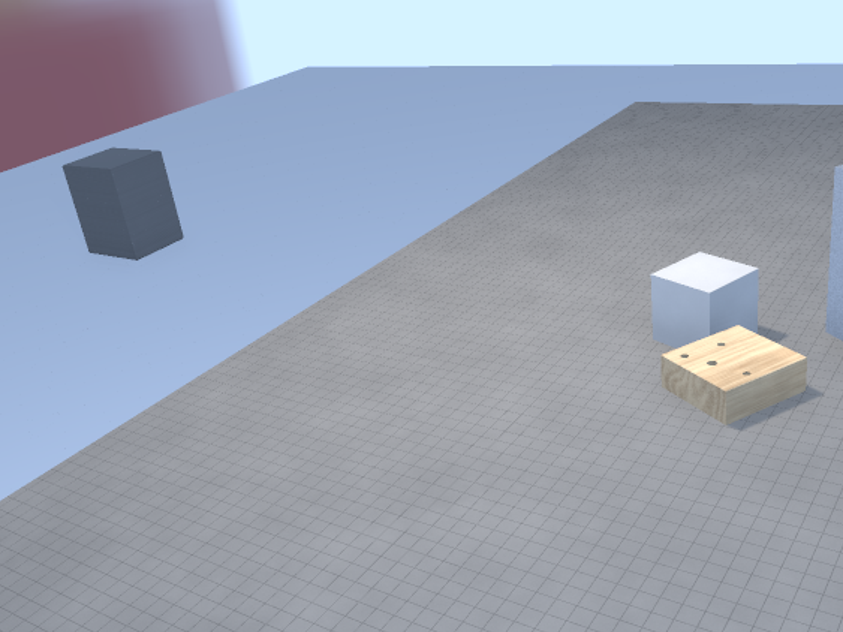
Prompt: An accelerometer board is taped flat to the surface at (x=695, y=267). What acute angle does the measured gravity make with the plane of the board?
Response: 90°

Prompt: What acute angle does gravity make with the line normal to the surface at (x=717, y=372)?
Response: 3°

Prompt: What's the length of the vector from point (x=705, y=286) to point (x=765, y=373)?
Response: 0.089m

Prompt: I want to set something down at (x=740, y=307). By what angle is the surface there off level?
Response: 90°

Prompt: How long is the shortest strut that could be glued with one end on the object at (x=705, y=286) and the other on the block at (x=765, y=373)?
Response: 0.007m

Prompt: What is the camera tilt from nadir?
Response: 65°

